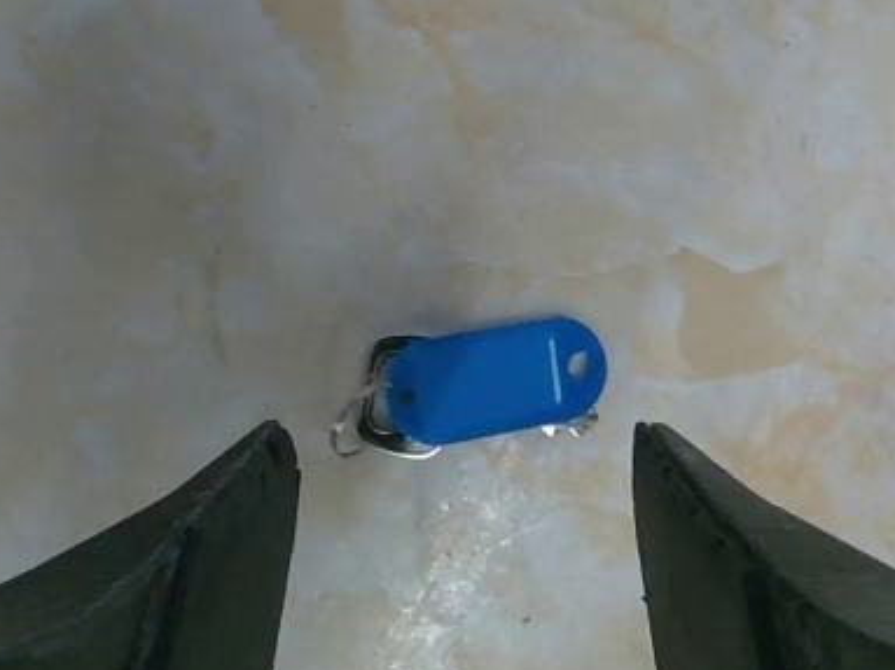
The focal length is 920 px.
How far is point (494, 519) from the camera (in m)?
0.20
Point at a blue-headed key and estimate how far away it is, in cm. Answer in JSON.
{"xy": [484, 384], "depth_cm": 18.4}
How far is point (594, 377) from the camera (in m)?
0.19
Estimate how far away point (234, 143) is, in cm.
17.0
